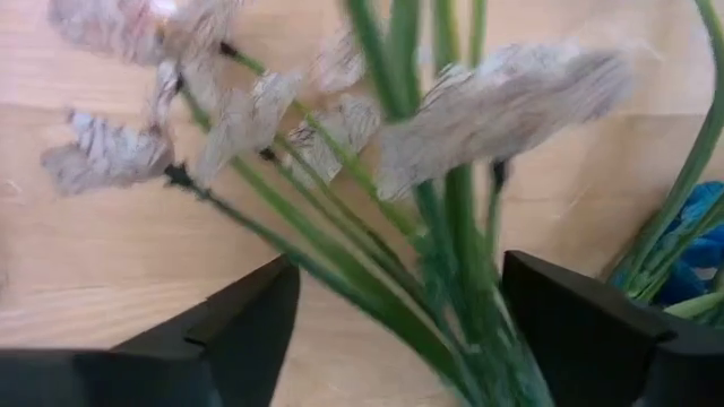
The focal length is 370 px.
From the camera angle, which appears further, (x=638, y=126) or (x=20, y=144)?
(x=638, y=126)

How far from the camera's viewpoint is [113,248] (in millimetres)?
107

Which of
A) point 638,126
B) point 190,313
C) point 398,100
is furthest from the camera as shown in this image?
point 638,126

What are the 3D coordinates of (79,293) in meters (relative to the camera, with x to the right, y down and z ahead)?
(-0.085, 0.025, 0.108)

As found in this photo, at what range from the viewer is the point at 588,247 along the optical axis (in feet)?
0.406

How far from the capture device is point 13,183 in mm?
100

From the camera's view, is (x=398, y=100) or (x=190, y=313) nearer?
(x=190, y=313)

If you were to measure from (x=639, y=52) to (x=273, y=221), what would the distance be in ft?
0.415

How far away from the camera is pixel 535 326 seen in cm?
8.6

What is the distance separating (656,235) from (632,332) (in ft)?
0.268

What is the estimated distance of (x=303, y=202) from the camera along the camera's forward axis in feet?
0.336

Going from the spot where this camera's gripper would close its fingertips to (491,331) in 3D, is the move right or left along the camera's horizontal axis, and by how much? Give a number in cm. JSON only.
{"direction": "right", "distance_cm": 2.8}

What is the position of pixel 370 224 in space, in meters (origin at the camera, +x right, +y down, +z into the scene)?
(0.002, 0.005, 0.105)

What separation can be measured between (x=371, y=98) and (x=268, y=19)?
0.114 feet

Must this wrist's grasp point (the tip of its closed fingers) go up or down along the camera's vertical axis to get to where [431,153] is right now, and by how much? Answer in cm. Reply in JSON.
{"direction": "up", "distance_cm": 3.3}

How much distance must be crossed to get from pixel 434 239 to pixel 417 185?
1.6 centimetres

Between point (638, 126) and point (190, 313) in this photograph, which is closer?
point (190, 313)

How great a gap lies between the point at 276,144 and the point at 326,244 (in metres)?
0.031

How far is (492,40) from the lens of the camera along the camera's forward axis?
107 millimetres

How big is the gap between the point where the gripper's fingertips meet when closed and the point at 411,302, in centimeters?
1.1

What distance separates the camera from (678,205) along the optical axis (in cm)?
12.0

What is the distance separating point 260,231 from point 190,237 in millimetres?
22

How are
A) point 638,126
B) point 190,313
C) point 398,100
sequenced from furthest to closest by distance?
point 638,126, point 398,100, point 190,313

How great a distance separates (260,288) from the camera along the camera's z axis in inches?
3.09

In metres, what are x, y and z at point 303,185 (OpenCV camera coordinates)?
(-0.017, -0.006, 0.101)

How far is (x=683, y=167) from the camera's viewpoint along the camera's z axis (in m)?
0.123

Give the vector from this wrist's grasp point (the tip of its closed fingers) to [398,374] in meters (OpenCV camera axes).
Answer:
(0.001, 0.036, 0.011)
